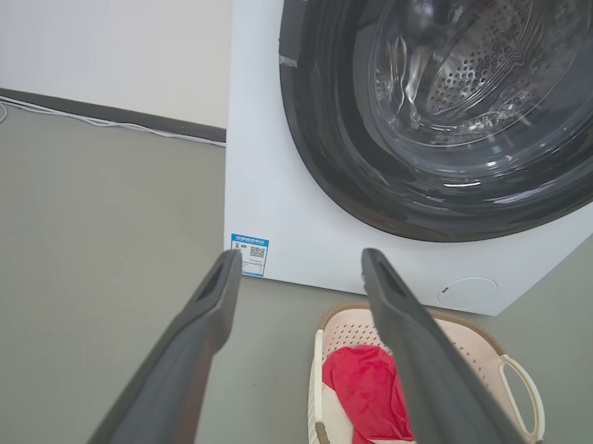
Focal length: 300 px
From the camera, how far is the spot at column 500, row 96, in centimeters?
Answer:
40.1 centimeters.
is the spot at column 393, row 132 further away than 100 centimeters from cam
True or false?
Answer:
False.
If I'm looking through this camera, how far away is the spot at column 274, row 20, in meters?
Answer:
0.347 meters.
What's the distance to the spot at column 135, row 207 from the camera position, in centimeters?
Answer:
81.0 centimeters.
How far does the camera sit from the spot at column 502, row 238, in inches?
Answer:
20.1 inches.
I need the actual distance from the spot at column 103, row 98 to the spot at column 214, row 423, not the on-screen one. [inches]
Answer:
47.3 inches.
